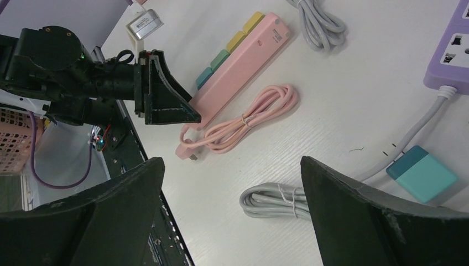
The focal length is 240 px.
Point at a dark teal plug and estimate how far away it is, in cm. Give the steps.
Location: (417, 171)
Edge pixels: (407, 191), (435, 158)
Size in pixels = √((435 − 407)² + (191 − 158)²) = 43 px
True size ≈ 4.2 cm
Distance = focal length × true size / size in pixels = 240 × 4.2 / 43 = 23.4 cm
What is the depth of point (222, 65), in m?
0.393
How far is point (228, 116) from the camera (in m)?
0.416
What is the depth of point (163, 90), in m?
0.351
